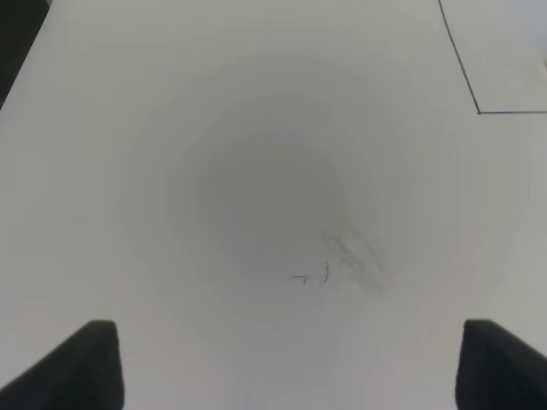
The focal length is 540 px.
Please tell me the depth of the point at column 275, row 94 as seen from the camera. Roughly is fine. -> about 531mm
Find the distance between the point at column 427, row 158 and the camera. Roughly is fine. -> about 476mm
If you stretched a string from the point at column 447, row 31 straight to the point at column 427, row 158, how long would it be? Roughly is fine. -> about 194mm
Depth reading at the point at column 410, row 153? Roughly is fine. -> about 479mm
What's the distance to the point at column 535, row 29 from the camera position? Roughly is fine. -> about 591mm
